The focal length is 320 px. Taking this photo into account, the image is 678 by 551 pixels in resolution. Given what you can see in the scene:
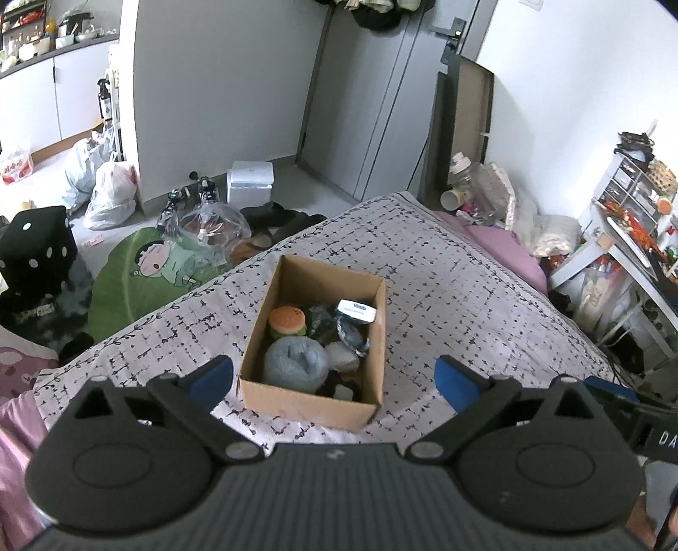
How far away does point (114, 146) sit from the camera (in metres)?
1.081

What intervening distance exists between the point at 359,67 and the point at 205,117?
0.732m

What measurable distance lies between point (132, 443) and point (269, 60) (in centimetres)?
154.4

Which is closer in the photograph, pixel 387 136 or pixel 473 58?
pixel 473 58

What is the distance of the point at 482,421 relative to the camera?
69 mm

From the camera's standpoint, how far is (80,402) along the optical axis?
6.2 centimetres

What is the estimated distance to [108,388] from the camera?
0.235ft

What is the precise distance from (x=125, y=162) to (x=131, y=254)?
42.7cm

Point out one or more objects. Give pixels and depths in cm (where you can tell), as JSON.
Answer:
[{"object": "white box", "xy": [250, 182], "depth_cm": 130.3}, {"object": "clear plastic bag", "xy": [208, 229]}, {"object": "green cartoon cushion", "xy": [140, 271], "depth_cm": 101.2}, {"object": "grey rolled sock", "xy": [297, 360], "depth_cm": 36.9}, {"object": "grey wall", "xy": [220, 85], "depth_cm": 108.5}, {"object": "patterned bedspread", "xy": [466, 305], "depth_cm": 58.0}]

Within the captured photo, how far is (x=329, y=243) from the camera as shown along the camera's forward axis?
2.000 ft

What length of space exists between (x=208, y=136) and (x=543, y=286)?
55.33 inches

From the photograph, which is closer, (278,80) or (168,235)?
(168,235)

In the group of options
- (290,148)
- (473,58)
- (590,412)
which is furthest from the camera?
(290,148)

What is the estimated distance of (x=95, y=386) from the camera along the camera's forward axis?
0.229 feet

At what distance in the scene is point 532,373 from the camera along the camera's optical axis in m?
0.485

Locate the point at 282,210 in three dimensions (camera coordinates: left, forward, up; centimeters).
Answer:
(22.6, 131.4, 31.1)

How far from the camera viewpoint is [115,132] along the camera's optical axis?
1065 mm

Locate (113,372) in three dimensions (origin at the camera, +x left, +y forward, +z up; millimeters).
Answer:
(303, 342, -121)
